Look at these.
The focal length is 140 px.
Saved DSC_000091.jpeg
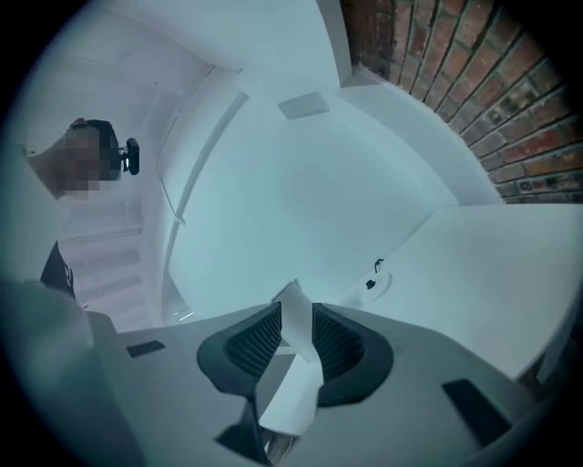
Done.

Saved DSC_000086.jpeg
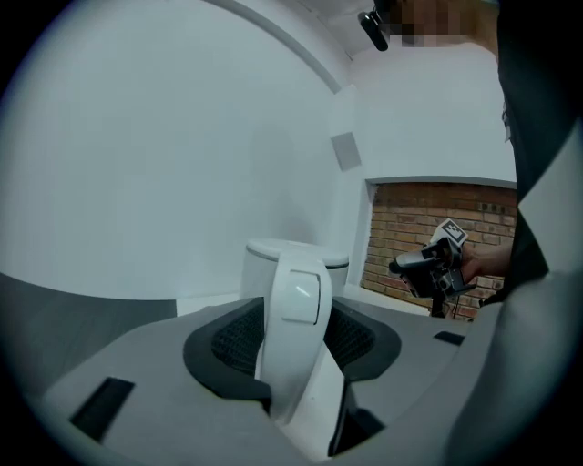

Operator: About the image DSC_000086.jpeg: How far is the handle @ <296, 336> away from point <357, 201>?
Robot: Around 82.6 centimeters
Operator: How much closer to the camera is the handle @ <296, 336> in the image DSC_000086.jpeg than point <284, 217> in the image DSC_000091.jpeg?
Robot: 64.9 centimeters
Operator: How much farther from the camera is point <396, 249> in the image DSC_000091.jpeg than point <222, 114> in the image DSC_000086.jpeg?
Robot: 19.8 centimeters
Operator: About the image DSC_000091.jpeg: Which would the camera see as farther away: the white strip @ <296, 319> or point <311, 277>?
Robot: Point <311, 277>
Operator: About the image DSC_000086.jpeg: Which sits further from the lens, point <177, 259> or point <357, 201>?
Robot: Point <357, 201>
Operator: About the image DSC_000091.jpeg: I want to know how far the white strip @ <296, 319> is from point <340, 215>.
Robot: Around 46.6 centimeters
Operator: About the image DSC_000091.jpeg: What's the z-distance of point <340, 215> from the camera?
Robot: Around 61.3 centimeters
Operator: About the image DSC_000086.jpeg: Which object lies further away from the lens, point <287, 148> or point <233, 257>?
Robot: Point <287, 148>
